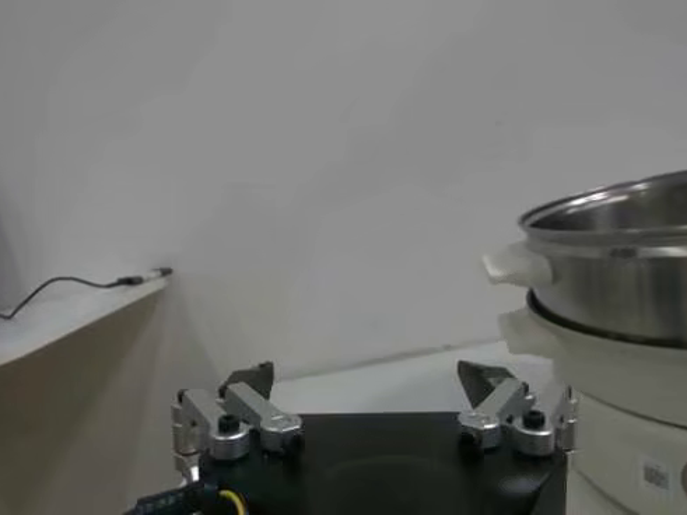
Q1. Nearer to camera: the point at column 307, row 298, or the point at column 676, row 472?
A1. the point at column 676, row 472

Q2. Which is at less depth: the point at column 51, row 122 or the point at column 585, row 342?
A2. the point at column 585, row 342

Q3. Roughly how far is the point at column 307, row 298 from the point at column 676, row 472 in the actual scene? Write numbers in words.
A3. five hundred thirty millimetres

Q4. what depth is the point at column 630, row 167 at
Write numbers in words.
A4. six hundred fifty millimetres

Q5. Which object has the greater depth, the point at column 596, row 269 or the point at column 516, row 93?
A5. the point at column 516, row 93

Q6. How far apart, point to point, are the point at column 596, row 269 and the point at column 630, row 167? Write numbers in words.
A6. four hundred fifty-two millimetres

